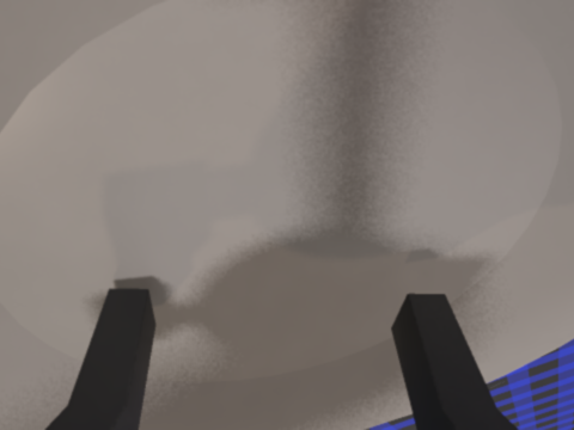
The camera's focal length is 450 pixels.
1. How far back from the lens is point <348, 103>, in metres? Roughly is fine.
Its depth is about 0.09 metres.
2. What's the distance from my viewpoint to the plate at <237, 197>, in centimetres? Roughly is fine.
Looks like 10 centimetres.
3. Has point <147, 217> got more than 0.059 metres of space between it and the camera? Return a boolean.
True
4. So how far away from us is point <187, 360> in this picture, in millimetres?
Roughly 143 millimetres from the viewpoint.
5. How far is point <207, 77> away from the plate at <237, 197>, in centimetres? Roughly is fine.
roughly 3 centimetres
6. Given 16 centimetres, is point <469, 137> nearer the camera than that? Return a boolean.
True
